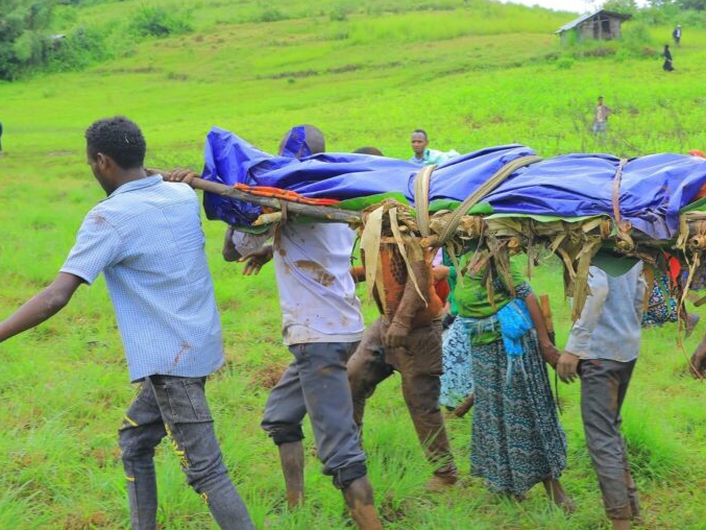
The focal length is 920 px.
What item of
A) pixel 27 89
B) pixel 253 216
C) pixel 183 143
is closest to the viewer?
pixel 253 216

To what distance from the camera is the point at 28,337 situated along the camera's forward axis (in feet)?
24.2

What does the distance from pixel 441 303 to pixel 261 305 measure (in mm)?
3638

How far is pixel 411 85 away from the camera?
31.8 m

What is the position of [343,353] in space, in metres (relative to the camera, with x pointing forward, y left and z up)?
(4.00, 0.04, -0.38)

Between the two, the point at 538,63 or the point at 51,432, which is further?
the point at 538,63

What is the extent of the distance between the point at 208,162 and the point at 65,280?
0.97 metres

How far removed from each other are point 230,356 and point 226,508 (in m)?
3.37

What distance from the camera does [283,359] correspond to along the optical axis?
693 centimetres

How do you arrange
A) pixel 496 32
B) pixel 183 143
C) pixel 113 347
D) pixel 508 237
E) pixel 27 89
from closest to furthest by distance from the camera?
pixel 508 237 → pixel 113 347 → pixel 183 143 → pixel 27 89 → pixel 496 32

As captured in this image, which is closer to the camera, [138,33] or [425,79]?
[425,79]

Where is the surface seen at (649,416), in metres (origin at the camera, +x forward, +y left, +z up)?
(5.15, -1.69, -0.87)

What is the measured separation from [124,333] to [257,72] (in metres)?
35.3

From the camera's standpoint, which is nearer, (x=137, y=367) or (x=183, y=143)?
(x=137, y=367)

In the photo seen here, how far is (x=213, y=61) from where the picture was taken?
41343mm

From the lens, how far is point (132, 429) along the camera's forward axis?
3842mm

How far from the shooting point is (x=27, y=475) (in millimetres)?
4711

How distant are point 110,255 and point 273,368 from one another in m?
3.29

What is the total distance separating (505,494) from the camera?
4.53m

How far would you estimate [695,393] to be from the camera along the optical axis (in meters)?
6.24

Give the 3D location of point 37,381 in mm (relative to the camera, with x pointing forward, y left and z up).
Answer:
(6258, 2108, -778)

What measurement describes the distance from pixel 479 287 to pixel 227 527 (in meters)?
1.67

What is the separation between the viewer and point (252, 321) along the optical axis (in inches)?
312
